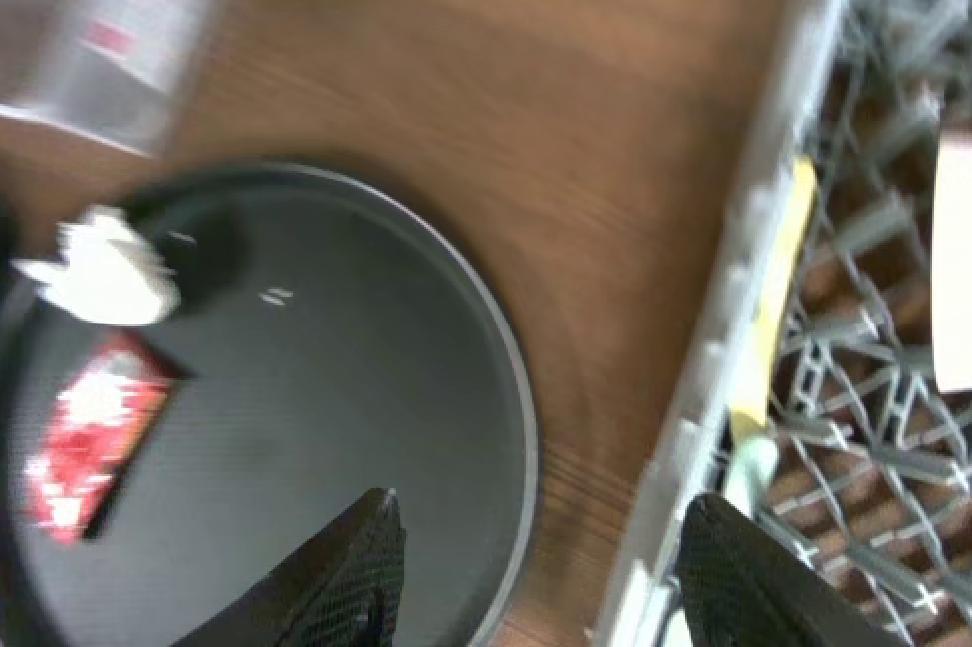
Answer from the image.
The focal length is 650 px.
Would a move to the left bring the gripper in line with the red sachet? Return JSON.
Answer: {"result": true}
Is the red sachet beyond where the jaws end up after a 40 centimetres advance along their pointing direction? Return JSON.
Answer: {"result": false}
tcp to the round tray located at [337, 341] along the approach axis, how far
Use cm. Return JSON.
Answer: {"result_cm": 28.0}
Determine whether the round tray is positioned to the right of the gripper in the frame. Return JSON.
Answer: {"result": false}
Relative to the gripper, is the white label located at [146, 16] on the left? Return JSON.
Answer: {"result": true}
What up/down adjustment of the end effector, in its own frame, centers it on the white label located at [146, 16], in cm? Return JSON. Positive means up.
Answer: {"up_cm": 5.9}
